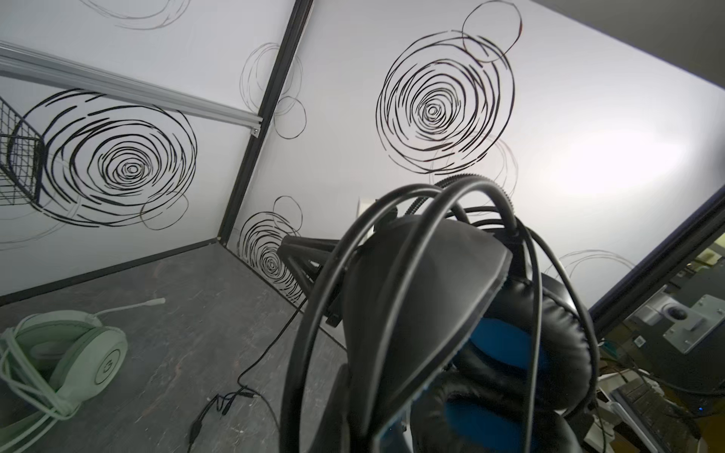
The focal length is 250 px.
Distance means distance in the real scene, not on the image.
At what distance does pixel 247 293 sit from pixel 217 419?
1.093ft

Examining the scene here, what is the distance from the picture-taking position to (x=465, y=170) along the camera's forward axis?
0.636m

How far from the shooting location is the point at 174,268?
0.714 meters

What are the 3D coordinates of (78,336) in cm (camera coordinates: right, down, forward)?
(-45.9, 16.1, 41.1)

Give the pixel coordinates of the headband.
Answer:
[432,298]

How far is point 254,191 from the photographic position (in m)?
0.878

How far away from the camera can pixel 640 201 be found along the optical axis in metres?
0.530

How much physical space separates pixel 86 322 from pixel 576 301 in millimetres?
659

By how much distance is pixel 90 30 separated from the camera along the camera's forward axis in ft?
1.329

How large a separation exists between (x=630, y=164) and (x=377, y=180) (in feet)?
1.795

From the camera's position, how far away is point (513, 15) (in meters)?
0.549

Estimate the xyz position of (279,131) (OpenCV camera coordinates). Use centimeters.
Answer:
(-25.7, -29.6, 80.3)

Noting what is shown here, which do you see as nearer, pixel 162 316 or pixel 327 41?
pixel 162 316

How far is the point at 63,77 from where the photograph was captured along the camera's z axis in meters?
0.391

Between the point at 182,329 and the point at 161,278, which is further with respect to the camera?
the point at 161,278

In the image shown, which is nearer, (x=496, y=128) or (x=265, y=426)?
(x=265, y=426)

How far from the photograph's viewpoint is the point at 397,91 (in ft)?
2.164

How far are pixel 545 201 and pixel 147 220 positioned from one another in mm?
999

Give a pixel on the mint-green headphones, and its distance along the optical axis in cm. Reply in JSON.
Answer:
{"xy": [70, 353], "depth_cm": 38.3}
